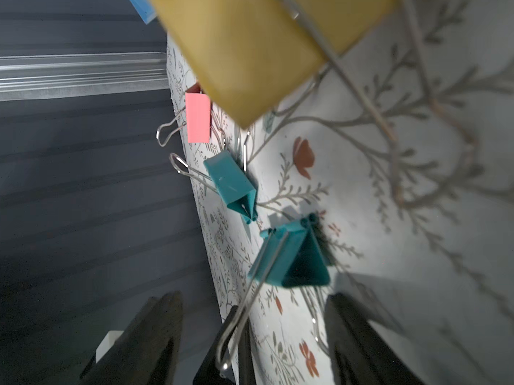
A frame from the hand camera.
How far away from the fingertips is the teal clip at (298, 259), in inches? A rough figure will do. Distance is 1 inch.
